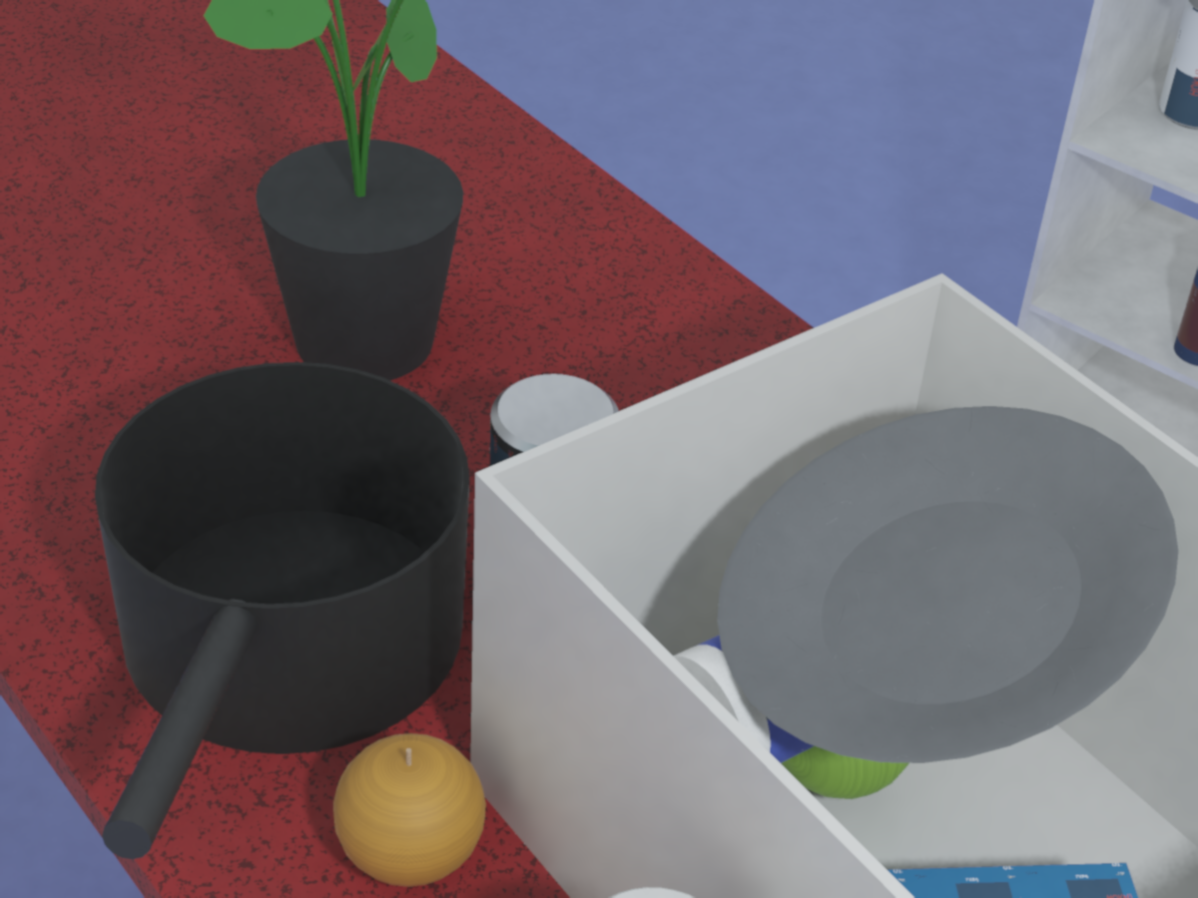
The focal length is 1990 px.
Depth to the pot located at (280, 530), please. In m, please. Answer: 1.204 m
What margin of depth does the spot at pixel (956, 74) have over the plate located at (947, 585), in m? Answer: 2.510 m
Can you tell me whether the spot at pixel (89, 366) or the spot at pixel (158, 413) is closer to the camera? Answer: the spot at pixel (158, 413)
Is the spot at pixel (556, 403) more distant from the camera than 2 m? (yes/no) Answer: no
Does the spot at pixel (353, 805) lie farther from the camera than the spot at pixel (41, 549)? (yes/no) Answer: no
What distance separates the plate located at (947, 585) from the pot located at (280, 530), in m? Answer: 0.444 m
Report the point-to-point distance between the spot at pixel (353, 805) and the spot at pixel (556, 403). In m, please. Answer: 0.276 m
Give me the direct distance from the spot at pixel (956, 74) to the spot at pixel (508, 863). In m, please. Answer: 2.657 m
